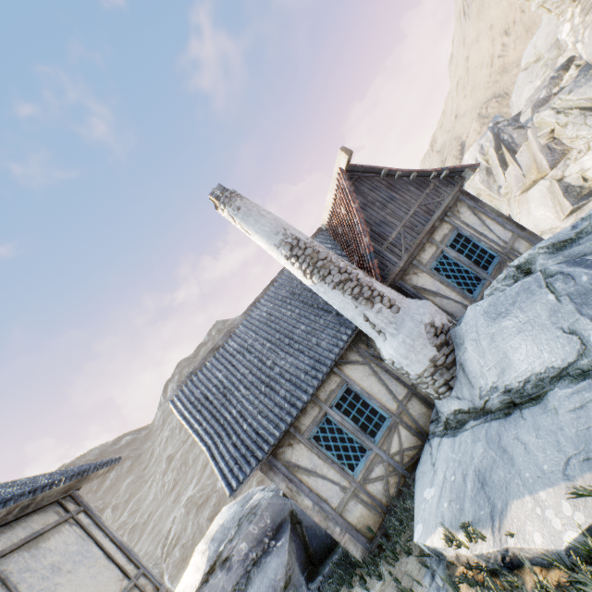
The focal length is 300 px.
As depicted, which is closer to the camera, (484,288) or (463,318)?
(463,318)

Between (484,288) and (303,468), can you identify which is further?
(484,288)

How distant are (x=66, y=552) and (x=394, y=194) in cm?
1040

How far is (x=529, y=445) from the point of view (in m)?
4.11

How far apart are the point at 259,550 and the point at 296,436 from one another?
343 cm

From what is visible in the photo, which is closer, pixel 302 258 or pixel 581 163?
pixel 302 258

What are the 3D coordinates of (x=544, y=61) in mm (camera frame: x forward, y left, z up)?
(29141, -24451, 23085)

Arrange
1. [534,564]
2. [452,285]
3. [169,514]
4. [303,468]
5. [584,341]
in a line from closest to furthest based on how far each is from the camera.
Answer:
[534,564] → [584,341] → [303,468] → [452,285] → [169,514]

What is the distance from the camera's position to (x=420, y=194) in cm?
825

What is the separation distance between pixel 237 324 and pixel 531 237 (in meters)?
8.91

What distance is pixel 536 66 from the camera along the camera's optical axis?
31.4 meters

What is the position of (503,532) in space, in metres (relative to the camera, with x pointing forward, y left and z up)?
(3.77, -2.64, -3.01)

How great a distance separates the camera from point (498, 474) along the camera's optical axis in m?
4.29

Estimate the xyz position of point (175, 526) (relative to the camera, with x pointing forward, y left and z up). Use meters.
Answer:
(38.34, 15.64, -29.90)

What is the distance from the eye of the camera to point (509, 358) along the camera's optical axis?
16.1 feet

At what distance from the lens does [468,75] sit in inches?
2250

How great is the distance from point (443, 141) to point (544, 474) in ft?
242

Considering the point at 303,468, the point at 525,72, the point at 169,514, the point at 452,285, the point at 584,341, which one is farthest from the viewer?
the point at 169,514

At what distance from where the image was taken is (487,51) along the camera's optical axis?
1964 inches

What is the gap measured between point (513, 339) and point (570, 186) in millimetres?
27438

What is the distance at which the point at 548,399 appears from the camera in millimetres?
4238

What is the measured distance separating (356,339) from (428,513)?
3.72 metres

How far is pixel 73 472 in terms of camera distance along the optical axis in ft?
20.1
